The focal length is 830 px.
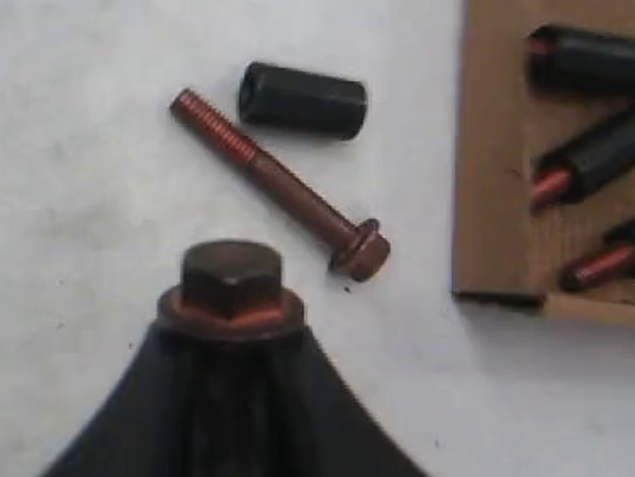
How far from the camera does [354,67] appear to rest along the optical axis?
249mm

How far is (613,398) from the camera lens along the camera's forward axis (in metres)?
0.286

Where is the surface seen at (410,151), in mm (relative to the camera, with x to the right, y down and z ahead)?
(28, -27, 257)

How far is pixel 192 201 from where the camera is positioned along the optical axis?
228 millimetres

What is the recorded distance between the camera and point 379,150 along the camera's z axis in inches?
9.94

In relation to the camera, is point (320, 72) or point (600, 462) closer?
point (320, 72)

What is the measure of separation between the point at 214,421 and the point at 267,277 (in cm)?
1.9

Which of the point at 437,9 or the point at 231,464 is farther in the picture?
the point at 437,9

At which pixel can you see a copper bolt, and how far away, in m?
(233, 277), 0.103 m

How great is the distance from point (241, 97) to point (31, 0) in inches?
2.47

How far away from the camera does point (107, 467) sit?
0.261ft

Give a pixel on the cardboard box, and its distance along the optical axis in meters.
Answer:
[500,123], 0.243 meters

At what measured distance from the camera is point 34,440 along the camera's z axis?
211mm

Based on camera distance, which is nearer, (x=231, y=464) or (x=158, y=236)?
(x=231, y=464)

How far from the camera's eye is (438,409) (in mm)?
260

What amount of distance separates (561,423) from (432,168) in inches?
3.53

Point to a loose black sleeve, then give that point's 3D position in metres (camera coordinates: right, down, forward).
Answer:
[303,99], at (-0.004, -0.038, 0.227)

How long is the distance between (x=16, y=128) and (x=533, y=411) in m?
0.178

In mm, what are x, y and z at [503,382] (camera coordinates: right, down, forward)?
(56, 43, 269)

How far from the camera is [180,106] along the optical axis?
0.221m

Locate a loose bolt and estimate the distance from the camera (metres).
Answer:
(274, 184), 0.230 metres
